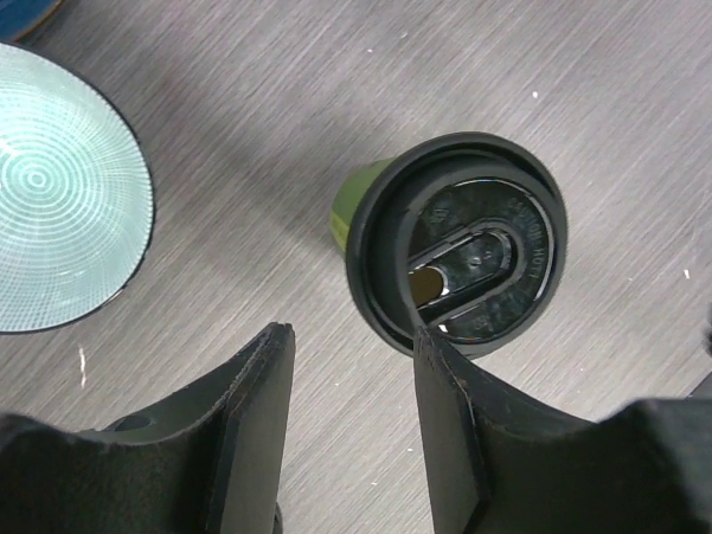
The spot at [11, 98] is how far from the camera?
19.9 cm

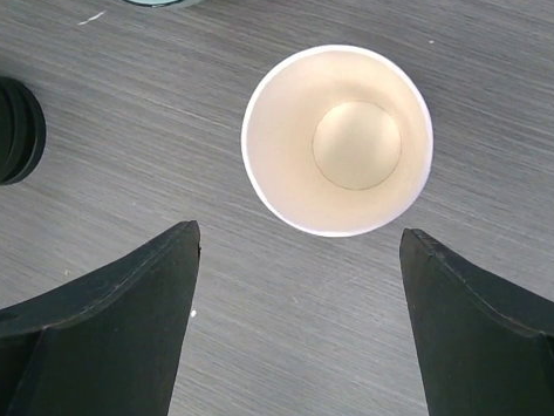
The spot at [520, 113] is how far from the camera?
28.2 cm

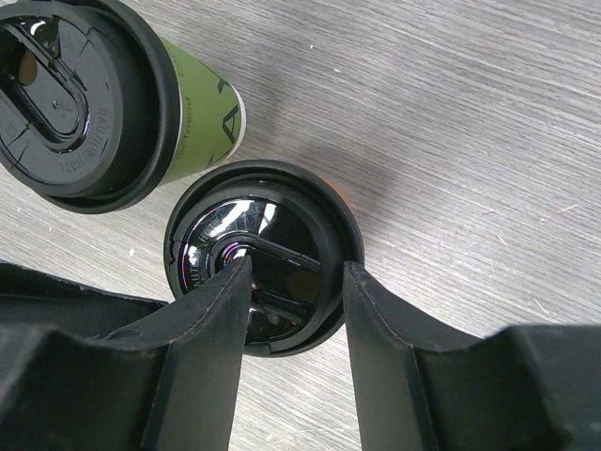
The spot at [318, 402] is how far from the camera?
27.9 cm

